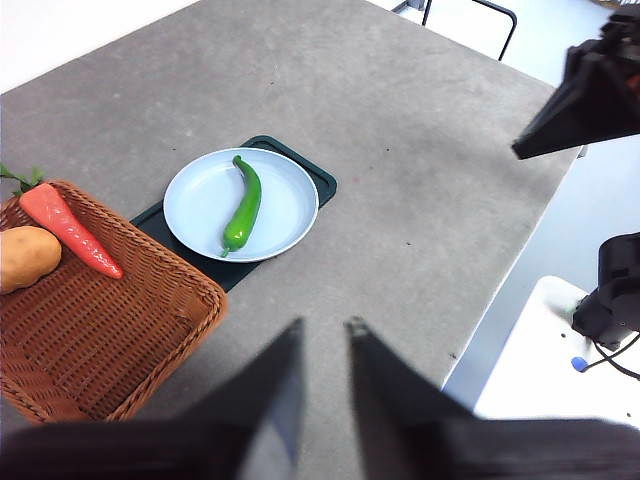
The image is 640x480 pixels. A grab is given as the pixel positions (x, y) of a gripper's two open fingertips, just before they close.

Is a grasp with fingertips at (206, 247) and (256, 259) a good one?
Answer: No

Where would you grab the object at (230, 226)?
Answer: [[230, 206], [268, 204]]

